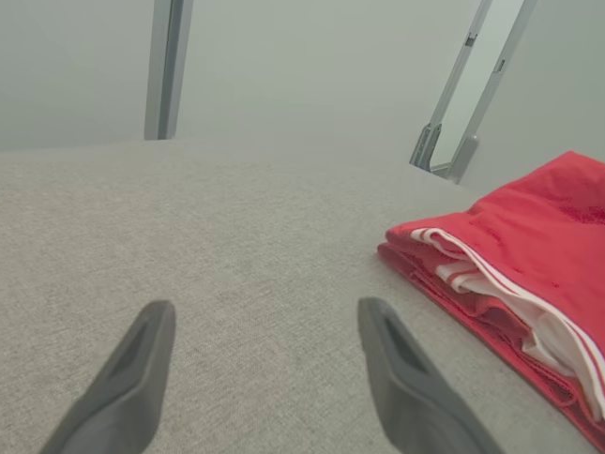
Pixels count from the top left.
* **the spot at pixel (x=323, y=365)-to-spot at pixel (x=488, y=175) depth gap:** 116 cm
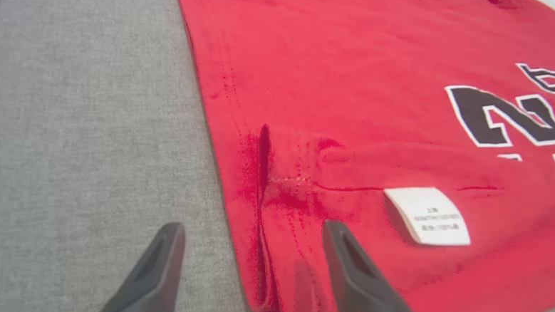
* **the spot at pixel (x=261, y=159)-to-spot at pixel (x=523, y=144) depth gap:** 6 cm
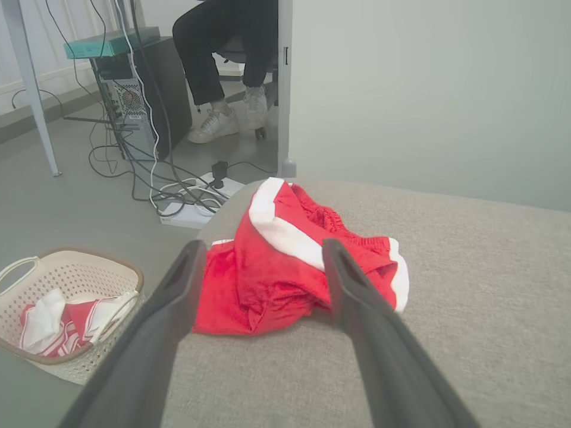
* **the spot at pixel (x=367, y=327)-to-spot at pixel (x=527, y=364) depth gap:** 15 cm
